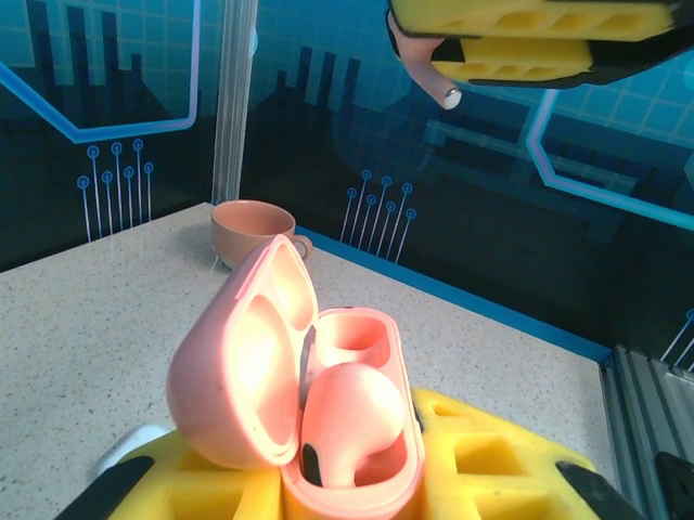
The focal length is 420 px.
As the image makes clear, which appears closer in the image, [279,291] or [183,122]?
[279,291]

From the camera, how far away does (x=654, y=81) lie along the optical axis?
519mm

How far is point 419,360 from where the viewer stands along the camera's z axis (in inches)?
20.40

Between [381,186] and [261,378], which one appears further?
[381,186]

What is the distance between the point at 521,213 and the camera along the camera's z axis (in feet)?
2.083

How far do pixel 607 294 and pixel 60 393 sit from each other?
0.693 m

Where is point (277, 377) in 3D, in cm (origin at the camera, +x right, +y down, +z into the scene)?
(-1.1, 1.9, 6.6)

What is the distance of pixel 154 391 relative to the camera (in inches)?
15.65

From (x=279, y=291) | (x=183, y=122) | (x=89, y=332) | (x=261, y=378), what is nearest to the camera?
(x=261, y=378)

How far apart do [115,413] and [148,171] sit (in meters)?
0.416

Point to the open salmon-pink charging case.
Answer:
(241, 374)

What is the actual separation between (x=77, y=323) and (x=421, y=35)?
1.587 feet

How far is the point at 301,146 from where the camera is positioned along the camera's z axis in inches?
29.37

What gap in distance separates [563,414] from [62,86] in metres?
0.707

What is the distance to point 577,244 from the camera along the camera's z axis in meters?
0.616

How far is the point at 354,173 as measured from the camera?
0.725m

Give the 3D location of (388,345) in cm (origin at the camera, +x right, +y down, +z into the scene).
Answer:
(0.9, 1.9, 9.2)

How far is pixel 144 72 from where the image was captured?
23.31 inches
